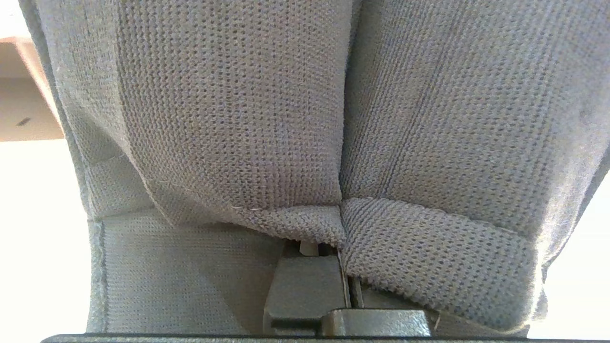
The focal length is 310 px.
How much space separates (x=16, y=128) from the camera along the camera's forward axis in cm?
104.2

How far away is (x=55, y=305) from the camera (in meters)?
0.72

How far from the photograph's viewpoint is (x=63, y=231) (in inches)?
33.40

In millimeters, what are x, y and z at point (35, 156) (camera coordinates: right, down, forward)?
(-906, -53, 1018)

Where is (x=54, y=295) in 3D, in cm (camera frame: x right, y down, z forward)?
(-60.5, 29.5, 73.0)

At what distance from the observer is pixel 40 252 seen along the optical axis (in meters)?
0.80

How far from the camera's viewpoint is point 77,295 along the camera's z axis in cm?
72.7

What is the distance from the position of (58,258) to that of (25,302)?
0.11m

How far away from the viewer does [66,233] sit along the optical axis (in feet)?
2.77

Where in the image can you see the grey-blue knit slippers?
[267, 119]

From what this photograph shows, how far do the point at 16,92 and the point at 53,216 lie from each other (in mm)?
663

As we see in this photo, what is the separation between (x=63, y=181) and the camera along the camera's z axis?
0.98 metres

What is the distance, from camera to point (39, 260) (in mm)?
781
